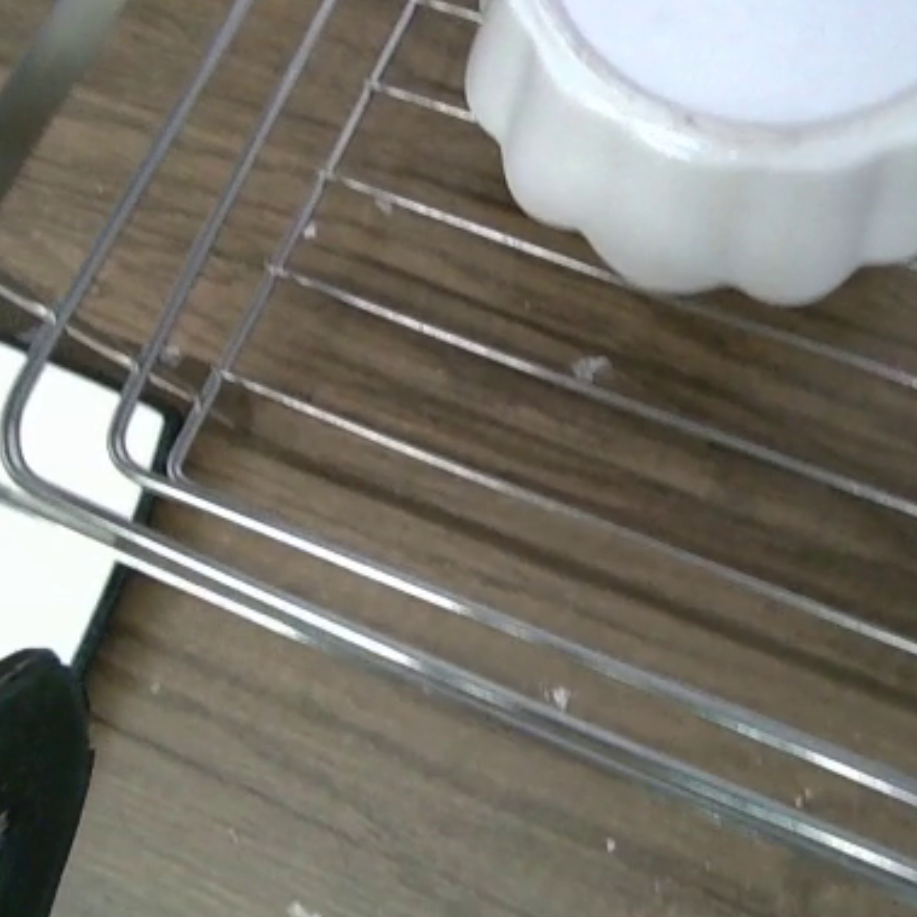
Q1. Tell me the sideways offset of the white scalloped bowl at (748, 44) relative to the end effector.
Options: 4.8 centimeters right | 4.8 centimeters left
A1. 4.8 centimeters right

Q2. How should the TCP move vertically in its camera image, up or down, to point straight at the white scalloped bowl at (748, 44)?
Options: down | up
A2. up

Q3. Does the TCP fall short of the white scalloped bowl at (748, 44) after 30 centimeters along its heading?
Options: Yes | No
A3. No

